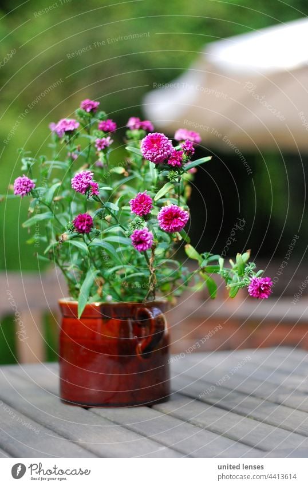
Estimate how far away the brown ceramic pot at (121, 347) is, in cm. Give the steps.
Opposite edges: (58, 353), (169, 353)
Physical size ≈ 18.3 cm
Apparent size = 169 - 58 = 111 px
Focal length ≈ 580 px
Distance = focal length × physical size / apparent size = 580 × 18.3 / 111 = 95.6 cm
